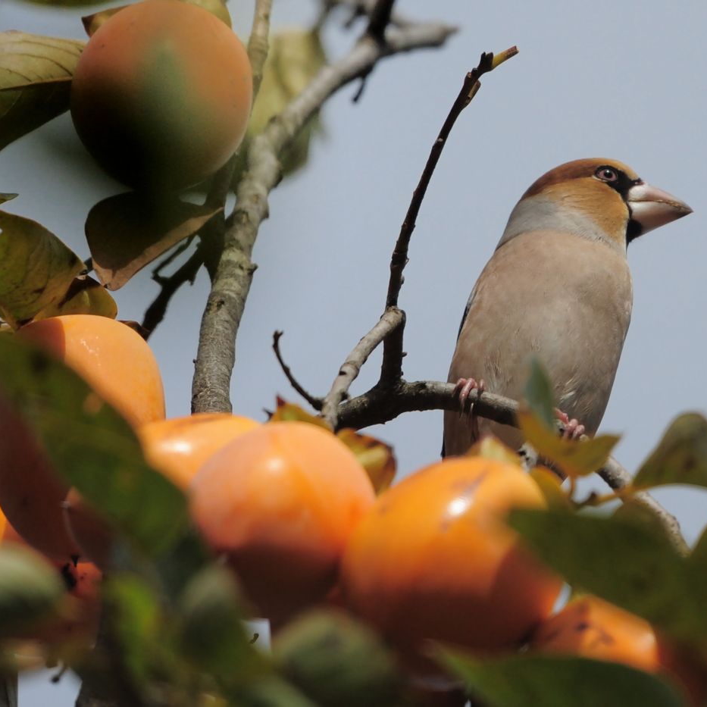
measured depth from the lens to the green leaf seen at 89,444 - 16.8 inches
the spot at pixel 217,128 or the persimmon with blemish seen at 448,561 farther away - the spot at pixel 217,128
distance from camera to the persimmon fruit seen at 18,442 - 22.3 inches
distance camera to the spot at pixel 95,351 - 24.4 inches
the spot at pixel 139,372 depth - 24.4 inches
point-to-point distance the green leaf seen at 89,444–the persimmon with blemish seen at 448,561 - 4.6 inches
